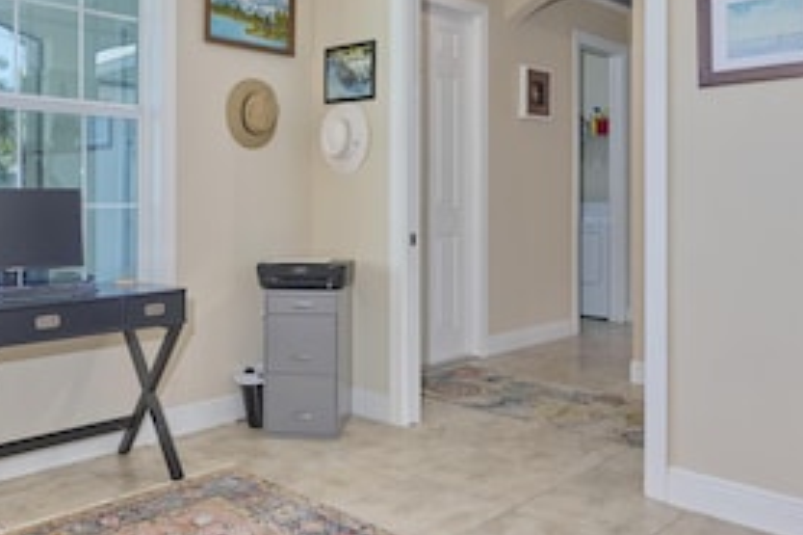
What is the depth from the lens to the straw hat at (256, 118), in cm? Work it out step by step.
Opposite edges: (252, 78), (252, 149)
True size across the view: about 36.4 cm
Size in the image = 149 - 78 = 71 px
Focal length: about 770 px
Depth = focal length * true size / size in the image = 770 * 36.4 / 71 = 394.8 cm
